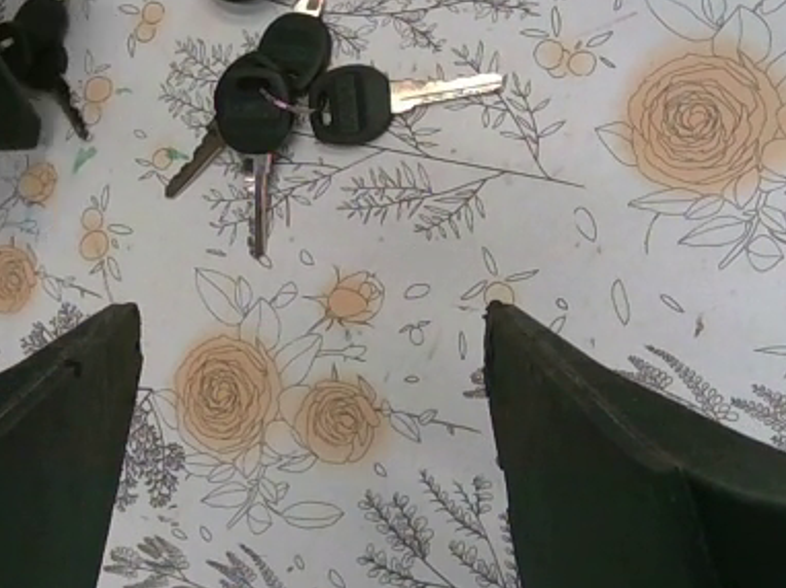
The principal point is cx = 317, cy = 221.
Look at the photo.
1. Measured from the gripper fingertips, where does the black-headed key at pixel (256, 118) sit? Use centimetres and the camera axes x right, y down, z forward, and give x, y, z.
-1.9, -5.3, 11.8
